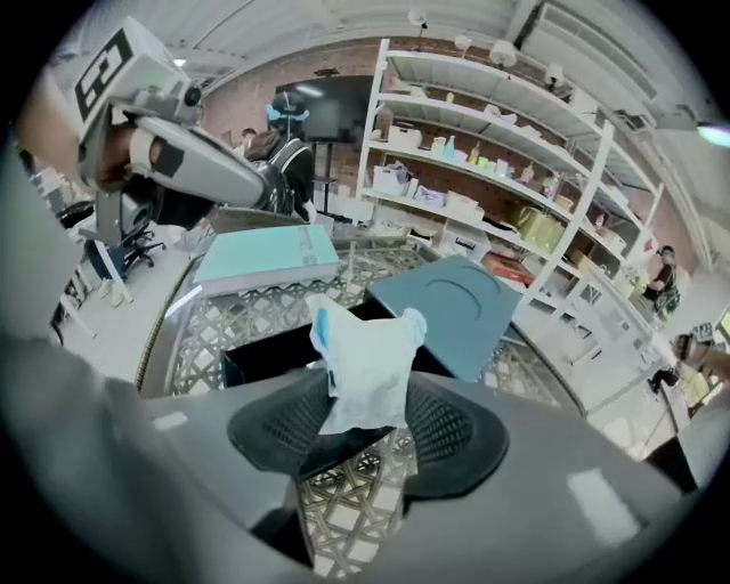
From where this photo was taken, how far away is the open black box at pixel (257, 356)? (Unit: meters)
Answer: 0.153m
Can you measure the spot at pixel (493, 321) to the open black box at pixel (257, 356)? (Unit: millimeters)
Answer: 280mm
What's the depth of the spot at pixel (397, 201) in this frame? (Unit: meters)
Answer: 1.394m
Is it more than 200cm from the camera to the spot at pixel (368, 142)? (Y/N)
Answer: N
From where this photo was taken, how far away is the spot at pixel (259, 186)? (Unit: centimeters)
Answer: 10.4cm
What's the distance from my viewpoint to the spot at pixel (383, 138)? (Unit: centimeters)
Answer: 152.4cm
